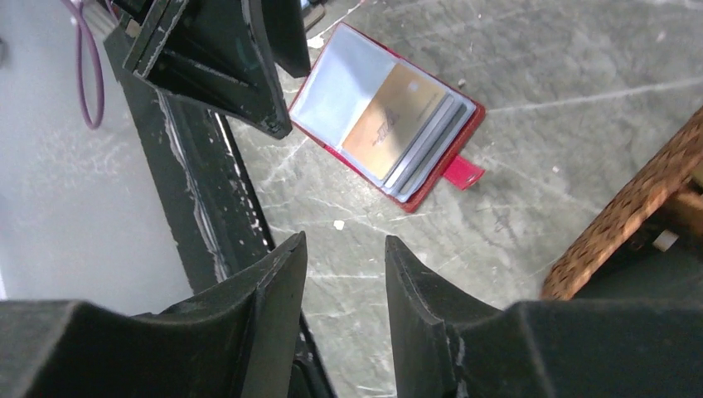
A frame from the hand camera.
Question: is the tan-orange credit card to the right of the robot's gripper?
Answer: Yes

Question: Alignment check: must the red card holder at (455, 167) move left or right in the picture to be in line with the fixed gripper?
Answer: left

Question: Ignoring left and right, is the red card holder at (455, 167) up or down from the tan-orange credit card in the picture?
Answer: down

